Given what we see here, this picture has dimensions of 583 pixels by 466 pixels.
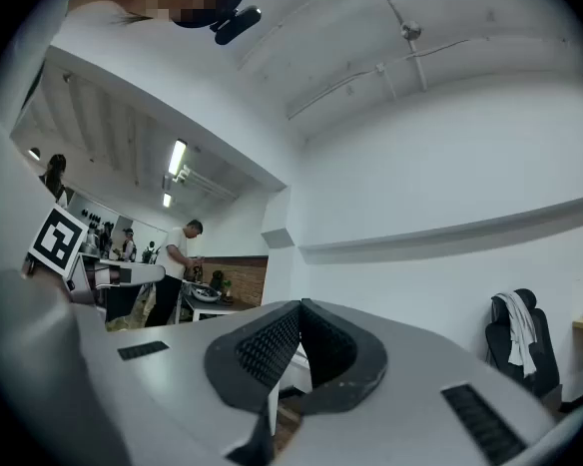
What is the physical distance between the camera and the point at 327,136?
1715 mm

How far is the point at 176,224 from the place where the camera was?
16.559ft

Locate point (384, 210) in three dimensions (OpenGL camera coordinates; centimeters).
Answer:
(67.5, 16.2, -97.1)

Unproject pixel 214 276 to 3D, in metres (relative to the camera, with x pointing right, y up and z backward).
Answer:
(-1.520, -0.868, -2.776)

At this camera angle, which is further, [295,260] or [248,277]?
[248,277]

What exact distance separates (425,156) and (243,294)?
2.65m

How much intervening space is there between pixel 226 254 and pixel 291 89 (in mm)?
2782

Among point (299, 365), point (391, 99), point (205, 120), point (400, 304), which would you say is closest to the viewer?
point (299, 365)

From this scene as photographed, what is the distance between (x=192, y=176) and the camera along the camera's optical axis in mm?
2584

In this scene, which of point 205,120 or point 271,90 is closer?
point 205,120

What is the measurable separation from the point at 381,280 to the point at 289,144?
1.80m

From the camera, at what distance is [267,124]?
1.48 m

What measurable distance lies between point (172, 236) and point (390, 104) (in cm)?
310.9

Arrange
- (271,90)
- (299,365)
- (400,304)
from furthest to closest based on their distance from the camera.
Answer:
(271,90) → (400,304) → (299,365)

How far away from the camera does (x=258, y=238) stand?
206.5 centimetres

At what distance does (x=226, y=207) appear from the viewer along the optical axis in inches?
139.93

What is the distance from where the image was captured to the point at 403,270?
892 mm

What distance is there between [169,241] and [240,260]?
3.724ft

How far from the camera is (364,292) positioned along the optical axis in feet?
3.40

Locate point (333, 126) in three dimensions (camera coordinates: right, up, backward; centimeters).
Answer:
(55.5, 143.5, -170.8)

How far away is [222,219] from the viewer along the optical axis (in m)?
3.48

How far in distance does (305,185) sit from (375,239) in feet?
3.29

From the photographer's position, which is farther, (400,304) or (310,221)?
(310,221)
